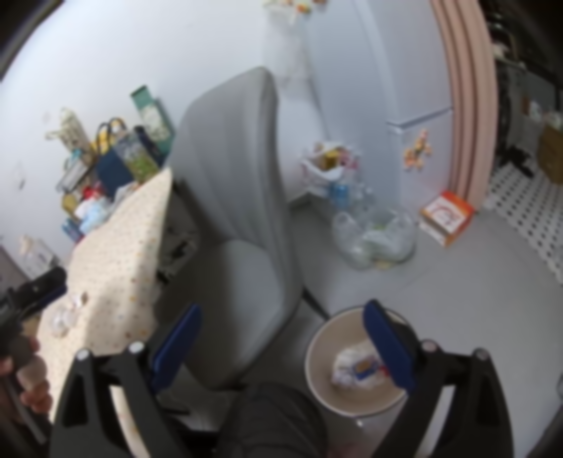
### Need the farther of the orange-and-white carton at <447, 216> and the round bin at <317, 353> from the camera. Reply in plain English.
Comparing the orange-and-white carton at <447, 216> with the round bin at <317, 353>, the object at greater depth is the orange-and-white carton.

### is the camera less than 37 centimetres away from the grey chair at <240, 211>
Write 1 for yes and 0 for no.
0

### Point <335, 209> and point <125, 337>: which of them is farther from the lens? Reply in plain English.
Of point <335, 209> and point <125, 337>, the one farther from the camera is point <335, 209>.

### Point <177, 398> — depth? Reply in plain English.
The z-distance from the camera to point <177, 398> is 76.3 centimetres.

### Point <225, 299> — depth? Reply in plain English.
The camera sees point <225, 299> at a depth of 55.5 centimetres.

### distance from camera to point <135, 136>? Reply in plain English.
Relative to the camera, point <135, 136> sits at a depth of 49.8 centimetres.

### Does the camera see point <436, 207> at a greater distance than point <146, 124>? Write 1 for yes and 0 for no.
1

